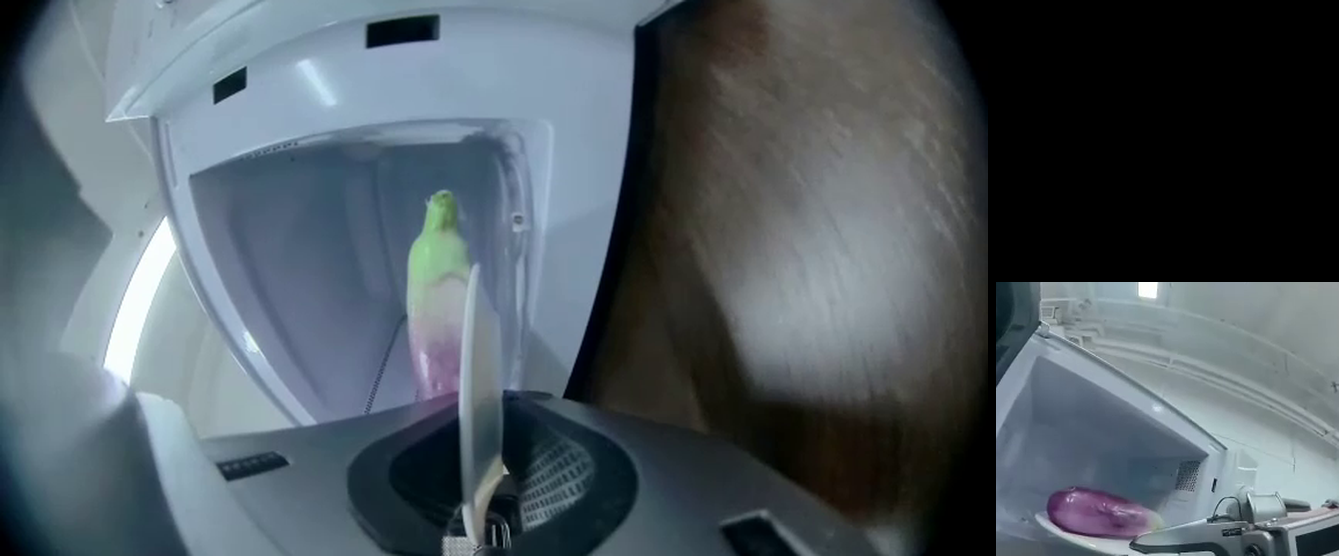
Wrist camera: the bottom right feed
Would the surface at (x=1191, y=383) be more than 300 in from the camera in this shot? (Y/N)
N
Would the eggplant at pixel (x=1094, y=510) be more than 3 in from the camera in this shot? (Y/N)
Y
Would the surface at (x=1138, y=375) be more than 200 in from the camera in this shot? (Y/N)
N
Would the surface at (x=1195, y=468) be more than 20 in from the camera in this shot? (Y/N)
N
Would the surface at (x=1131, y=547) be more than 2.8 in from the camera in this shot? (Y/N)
Y
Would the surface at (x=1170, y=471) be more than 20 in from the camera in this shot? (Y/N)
N
